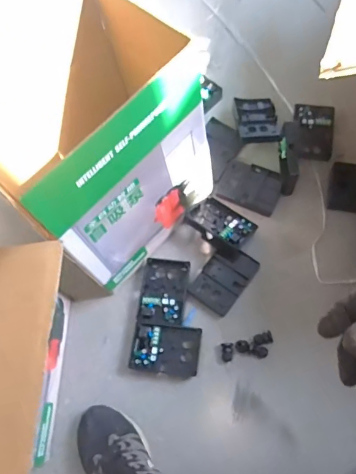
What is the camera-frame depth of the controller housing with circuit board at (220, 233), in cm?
83.6
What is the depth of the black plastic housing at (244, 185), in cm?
86.4
